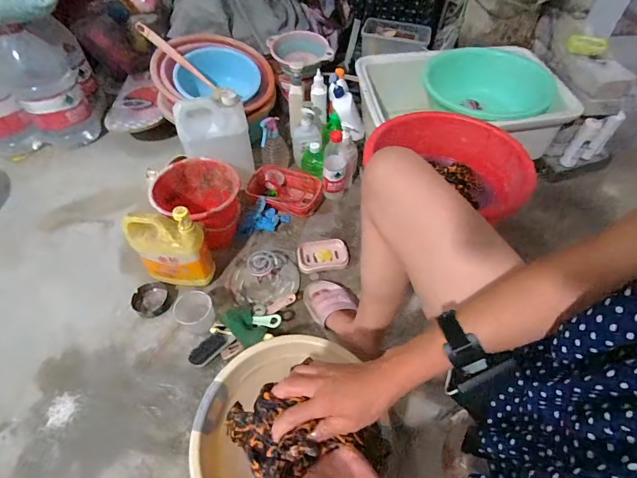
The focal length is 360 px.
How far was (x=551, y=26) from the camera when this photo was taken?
113.1 cm

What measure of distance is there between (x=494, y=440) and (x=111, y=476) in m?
0.645

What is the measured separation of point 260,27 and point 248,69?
166 mm

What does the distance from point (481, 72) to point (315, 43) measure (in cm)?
56.3

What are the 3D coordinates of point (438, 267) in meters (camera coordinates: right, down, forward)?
(0.160, 0.038, 0.468)

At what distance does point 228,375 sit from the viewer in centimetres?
63.8

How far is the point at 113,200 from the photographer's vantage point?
1033 millimetres

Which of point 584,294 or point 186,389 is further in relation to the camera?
point 186,389

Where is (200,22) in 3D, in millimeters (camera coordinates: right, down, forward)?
(-389, -714, 1198)

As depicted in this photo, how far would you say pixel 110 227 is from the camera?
0.998 m

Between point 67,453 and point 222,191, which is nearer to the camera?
point 67,453

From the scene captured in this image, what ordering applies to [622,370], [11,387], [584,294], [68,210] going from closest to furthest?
[622,370]
[584,294]
[11,387]
[68,210]

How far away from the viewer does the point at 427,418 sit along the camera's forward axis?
0.700 m

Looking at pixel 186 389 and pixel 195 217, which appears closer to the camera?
pixel 186 389

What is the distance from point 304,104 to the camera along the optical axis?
1.103 metres

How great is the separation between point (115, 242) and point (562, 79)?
138.2 centimetres

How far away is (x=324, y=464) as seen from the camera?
14.92 inches

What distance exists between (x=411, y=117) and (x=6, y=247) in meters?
1.103

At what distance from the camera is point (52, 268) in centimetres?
96.2

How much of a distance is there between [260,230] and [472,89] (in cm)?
81.9

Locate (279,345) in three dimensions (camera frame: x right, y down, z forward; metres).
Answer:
(-0.072, 0.199, 0.671)

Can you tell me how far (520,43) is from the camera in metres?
1.161

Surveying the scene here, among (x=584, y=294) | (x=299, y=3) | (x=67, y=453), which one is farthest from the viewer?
(x=299, y=3)
